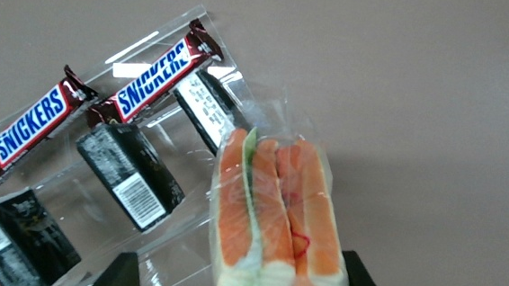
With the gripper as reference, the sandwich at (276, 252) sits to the right.
